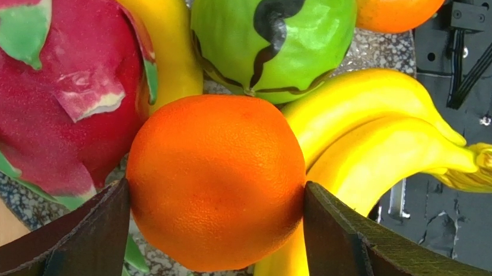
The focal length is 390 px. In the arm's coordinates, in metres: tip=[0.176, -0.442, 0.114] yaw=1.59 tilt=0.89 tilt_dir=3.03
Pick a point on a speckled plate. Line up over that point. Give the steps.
Speckled plate: at (379, 50)
Spot straight below the gripper: (218, 194)
Gap right in the image ≈ 0.123 m
Gap up in the image ≈ 0.084 m
Image right, in the arm's axes = (cos(yaw), sin(yaw)) = (cos(1.59), sin(1.59)) = (-0.019, 1.000)
Image up, in the arm's axes = (-sin(yaw), cos(yaw)) = (-1.000, -0.019)
Move = gap right · image right + gap up · image up = 0.123 · (-0.019, 1.000) + 0.084 · (-1.000, -0.019) = (-0.086, 0.121) m
New position = tip + move = (0.176, -0.442) + (-0.086, 0.121) = (0.090, -0.321) m
Length of the move = √((-0.086)² + 0.121²) = 0.148 m
Already lined up (within 0.02 m)? 0.148 ≥ 0.02, so no
